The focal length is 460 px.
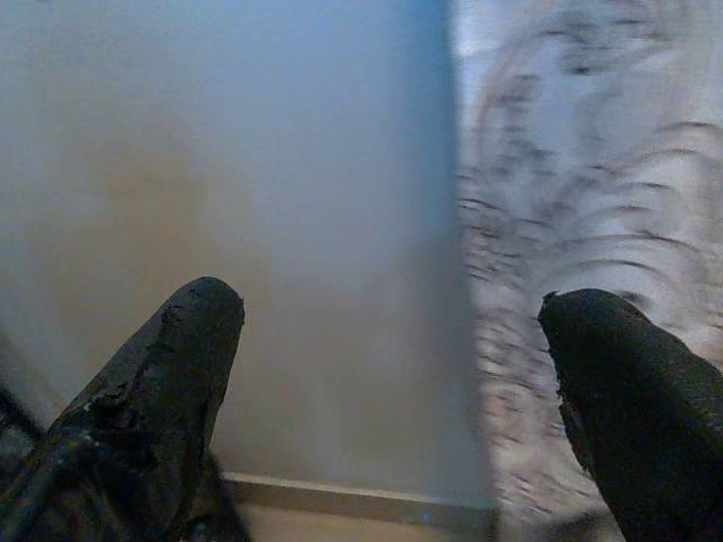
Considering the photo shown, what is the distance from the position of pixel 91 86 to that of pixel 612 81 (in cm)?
43.5

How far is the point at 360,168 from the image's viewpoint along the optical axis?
421 millimetres

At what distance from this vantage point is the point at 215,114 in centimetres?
41.8

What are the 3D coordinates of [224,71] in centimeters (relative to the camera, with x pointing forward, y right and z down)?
(39.2, -11.7, -17.1)

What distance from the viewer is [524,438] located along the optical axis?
0.29 meters

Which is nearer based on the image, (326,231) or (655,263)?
(655,263)

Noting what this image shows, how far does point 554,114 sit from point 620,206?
57 millimetres

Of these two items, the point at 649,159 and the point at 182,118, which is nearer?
the point at 649,159

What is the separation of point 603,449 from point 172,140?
45.6 cm

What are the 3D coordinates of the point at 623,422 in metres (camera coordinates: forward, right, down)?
(0.075, 0.042, 0.024)

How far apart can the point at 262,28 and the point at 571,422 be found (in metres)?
0.37

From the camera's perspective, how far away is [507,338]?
265mm

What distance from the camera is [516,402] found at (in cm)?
27.9

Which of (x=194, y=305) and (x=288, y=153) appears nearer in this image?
(x=194, y=305)

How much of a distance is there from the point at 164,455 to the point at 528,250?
0.22m

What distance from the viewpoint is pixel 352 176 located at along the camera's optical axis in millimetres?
428

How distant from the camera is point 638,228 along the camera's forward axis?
233 millimetres

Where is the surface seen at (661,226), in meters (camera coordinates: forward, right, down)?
(0.232, 0.150, -0.022)

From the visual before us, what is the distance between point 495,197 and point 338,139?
20.1cm

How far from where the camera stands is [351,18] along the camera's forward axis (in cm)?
34.2

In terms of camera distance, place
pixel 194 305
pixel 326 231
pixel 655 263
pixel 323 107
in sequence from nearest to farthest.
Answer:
pixel 194 305 → pixel 655 263 → pixel 323 107 → pixel 326 231

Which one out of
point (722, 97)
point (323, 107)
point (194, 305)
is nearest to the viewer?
point (194, 305)

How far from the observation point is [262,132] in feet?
1.37
